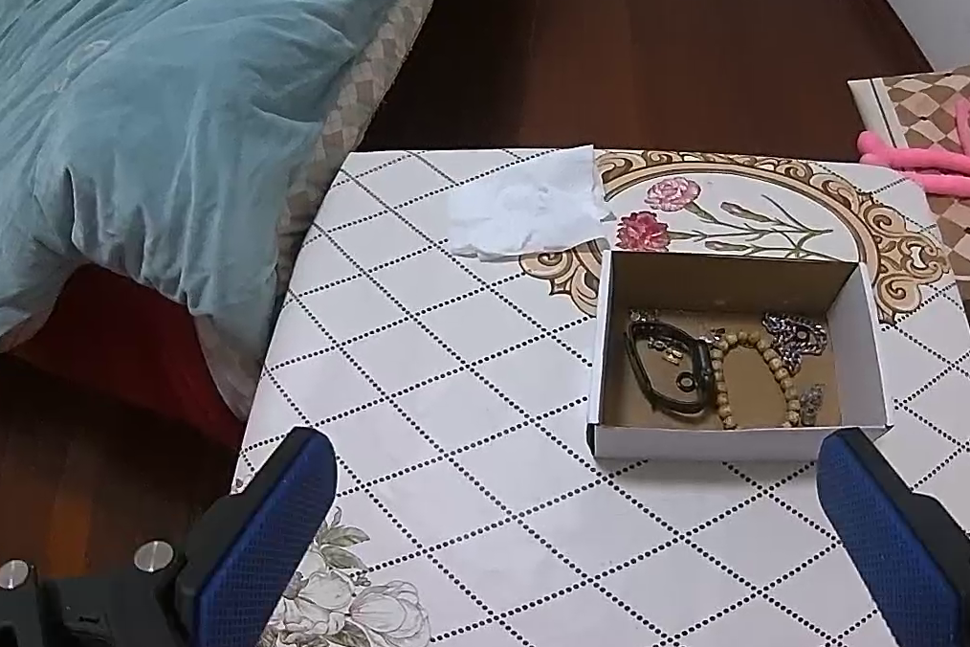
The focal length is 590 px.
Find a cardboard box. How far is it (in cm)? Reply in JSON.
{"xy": [699, 295], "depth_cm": 41.6}
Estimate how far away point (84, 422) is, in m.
0.816
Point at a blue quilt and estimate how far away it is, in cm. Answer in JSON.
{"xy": [125, 104], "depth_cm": 37.5}
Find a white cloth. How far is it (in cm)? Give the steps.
Location: (545, 204)
Edge pixels: (448, 232), (603, 187)
Size in the image = sqrt((603 - 448)^2 + (232 - 187)^2) = 161 px
Physical size: about 13.6 cm
Distance from the camera = focal length * physical size / size in the image = 590 * 13.6 / 161 = 49.8 cm
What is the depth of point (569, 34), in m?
1.417
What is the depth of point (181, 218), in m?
0.382
